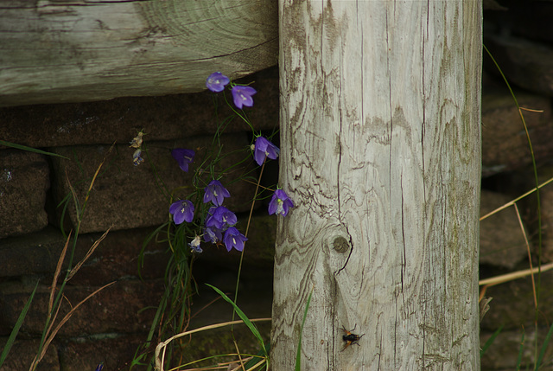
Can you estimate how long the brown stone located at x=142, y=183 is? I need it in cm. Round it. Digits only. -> 19
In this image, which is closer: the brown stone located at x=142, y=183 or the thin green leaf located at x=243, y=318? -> thin green leaf
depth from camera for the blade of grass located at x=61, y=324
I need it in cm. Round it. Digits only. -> 67
